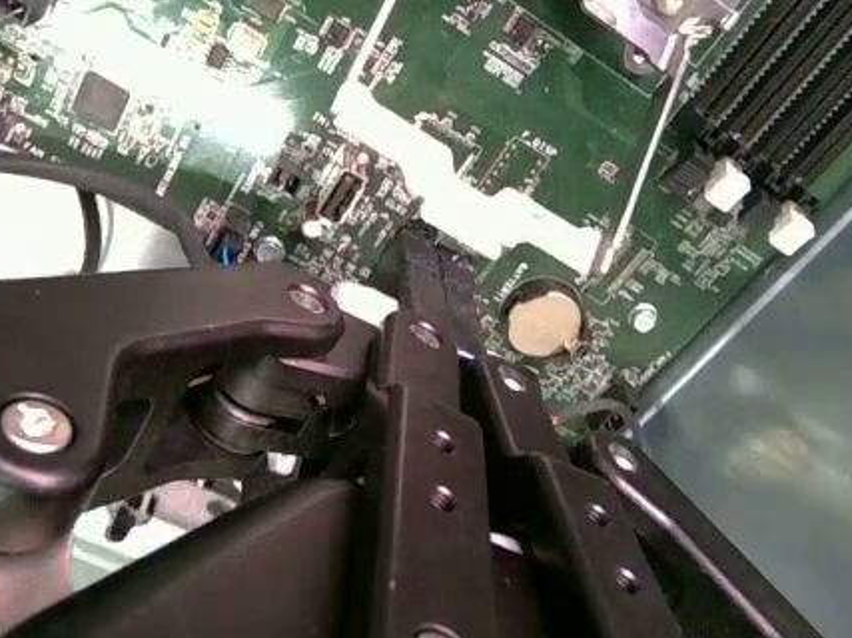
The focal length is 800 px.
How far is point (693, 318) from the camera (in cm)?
21.2
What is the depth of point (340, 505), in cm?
8.6
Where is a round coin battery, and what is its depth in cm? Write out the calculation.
Position in the image: (541, 321)
Edge pixels: (503, 319), (583, 319)
Span in the image = 583 - 503 = 80 px
True span ≈ 2.1 cm
Distance from the camera = focal length × true span / span in the image = 800 × 2.1 / 80 = 21.0 cm
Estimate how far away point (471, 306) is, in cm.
14.7
